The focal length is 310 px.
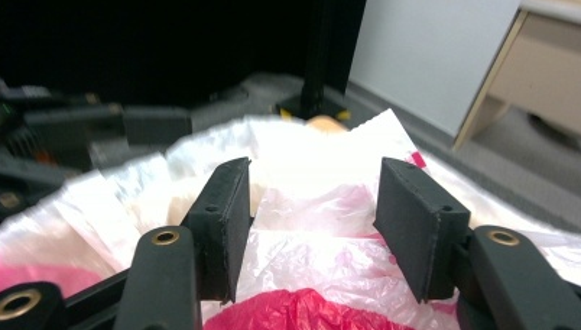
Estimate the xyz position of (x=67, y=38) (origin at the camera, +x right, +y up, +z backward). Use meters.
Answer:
(-0.726, 0.412, -1.001)

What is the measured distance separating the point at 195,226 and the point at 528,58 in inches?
59.13

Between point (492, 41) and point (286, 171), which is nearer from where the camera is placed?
point (286, 171)

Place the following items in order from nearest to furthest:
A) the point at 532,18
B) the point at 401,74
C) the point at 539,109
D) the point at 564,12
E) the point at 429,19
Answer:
1. the point at 564,12
2. the point at 532,18
3. the point at 539,109
4. the point at 429,19
5. the point at 401,74

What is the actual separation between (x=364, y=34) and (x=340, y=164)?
67.12 inches

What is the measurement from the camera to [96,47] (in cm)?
107.6

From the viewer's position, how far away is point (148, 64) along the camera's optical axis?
49.12 inches

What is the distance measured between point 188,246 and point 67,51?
4.139 feet

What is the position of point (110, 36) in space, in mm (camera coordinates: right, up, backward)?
(-637, 453, -1093)

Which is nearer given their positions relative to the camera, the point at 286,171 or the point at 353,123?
the point at 286,171

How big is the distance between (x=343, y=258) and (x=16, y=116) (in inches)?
7.42

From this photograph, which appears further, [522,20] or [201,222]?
[522,20]

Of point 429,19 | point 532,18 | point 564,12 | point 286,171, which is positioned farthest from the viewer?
point 429,19

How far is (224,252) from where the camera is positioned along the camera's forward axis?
73 millimetres

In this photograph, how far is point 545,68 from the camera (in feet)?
3.79

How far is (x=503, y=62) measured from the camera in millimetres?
1252

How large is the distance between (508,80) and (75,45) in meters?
1.62

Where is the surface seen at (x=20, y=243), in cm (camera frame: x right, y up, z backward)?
(-8.4, -2.5, -9.7)

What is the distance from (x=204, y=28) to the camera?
4.391 ft

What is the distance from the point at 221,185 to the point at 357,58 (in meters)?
1.83

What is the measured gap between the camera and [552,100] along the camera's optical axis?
1.18m

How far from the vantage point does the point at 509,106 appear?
1.78m

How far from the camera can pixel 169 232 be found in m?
0.07
